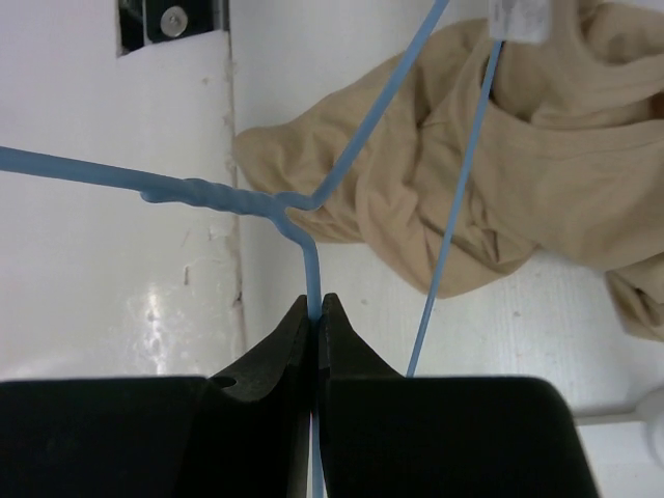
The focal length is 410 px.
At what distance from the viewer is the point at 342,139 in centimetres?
32.5

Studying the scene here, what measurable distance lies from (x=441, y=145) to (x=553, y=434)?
1.009 feet

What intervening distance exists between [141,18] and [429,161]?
1.106 feet

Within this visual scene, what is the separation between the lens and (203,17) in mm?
397

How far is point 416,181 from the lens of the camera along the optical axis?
0.315 m

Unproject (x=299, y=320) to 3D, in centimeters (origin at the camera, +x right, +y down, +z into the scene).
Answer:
(-1.0, 1.9, 11.4)

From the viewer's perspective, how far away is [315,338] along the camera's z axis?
0.344 feet

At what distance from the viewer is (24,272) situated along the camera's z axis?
44.4 cm

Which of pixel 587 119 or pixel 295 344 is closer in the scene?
pixel 295 344

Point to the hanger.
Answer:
(223, 197)

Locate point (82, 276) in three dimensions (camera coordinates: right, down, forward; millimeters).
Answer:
(-264, 26, 426)

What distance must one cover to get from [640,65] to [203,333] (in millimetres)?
377

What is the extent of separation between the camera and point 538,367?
12.75 inches

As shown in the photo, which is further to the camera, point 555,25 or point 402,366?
point 402,366

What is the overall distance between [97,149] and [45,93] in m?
0.097

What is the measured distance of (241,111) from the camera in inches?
15.31

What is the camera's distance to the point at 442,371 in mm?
341

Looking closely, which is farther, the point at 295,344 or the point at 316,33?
the point at 316,33
